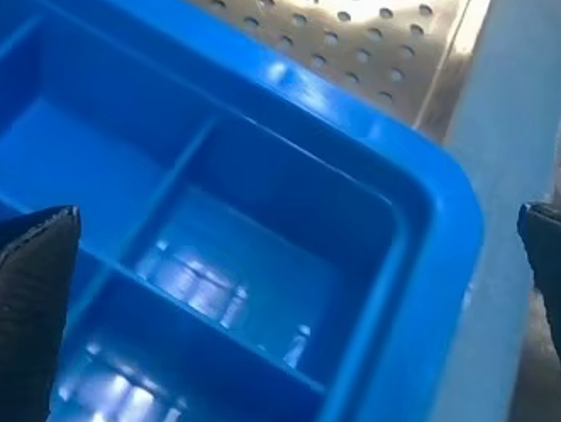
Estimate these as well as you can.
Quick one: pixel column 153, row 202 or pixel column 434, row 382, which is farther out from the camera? pixel column 153, row 202
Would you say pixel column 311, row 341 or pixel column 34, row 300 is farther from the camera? pixel column 311, row 341
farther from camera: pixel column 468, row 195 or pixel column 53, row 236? pixel column 468, row 195
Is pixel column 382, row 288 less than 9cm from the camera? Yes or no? no
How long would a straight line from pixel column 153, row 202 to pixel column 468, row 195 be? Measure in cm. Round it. 8
